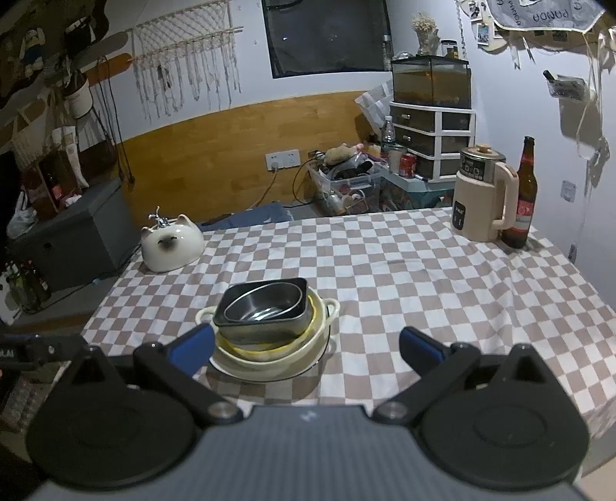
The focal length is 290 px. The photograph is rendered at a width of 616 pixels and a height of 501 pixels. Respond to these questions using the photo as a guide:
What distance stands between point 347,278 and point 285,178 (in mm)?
989

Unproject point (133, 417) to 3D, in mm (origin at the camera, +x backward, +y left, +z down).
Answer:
(-47, 39, 34)

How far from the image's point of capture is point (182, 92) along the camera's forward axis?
1098mm

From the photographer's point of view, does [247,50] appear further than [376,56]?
No

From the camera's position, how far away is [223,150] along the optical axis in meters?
1.28

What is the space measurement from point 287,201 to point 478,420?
4.862 ft

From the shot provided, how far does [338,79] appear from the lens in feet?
3.97

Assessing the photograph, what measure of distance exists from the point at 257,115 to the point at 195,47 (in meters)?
0.48

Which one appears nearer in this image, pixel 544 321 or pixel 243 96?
pixel 544 321

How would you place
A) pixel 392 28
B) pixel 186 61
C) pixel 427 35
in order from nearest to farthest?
pixel 427 35, pixel 186 61, pixel 392 28

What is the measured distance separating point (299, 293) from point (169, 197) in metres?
1.23

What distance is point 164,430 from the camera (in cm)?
4.6

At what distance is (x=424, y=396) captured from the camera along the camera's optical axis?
6.0 cm

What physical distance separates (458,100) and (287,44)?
2.797ft

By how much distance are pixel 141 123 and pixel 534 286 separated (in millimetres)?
1636

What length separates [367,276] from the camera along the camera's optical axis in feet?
1.86

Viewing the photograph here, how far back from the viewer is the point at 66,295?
1.03 metres

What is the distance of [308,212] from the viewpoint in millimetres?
1332

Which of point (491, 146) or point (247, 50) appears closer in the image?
point (491, 146)

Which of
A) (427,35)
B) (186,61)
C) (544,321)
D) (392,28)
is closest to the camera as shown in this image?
(544,321)

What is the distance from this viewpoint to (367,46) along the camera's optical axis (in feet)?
3.82

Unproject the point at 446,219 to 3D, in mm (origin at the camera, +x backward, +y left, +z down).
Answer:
(-719, -379, -122)

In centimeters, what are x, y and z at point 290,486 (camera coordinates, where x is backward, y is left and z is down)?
(-3.7, 0.3, 3.7)
